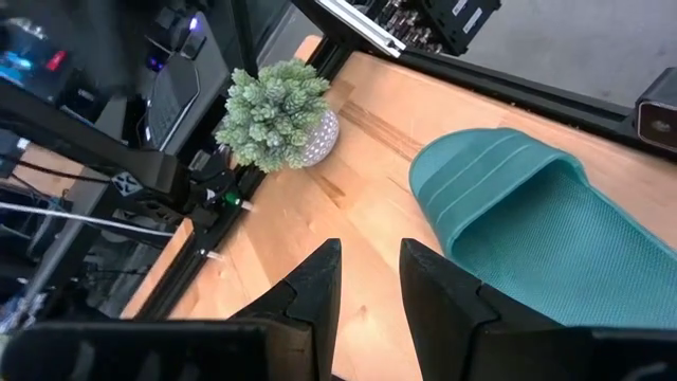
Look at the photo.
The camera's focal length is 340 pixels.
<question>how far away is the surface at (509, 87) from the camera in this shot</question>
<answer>0.331 m</answer>
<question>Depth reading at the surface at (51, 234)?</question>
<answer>0.913 m</answer>
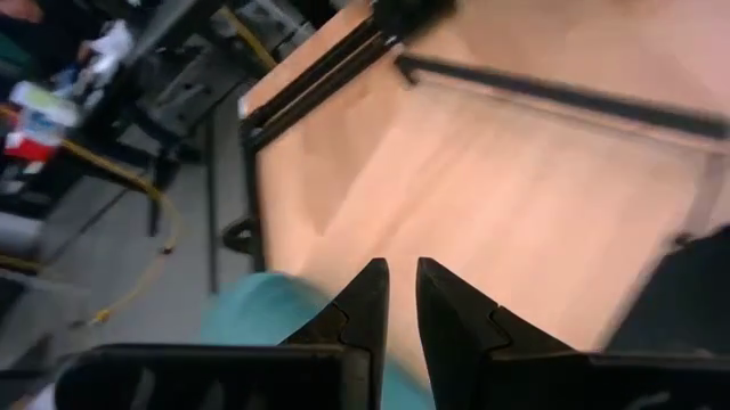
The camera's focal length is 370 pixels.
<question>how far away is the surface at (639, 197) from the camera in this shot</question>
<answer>0.318 m</answer>
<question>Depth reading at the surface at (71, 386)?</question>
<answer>0.036 m</answer>
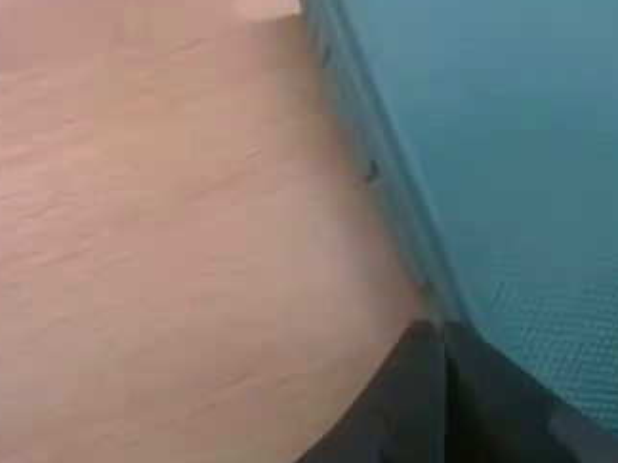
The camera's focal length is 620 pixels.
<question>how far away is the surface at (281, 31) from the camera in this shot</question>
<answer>0.135 m</answer>
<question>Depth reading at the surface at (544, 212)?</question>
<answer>0.125 m</answer>
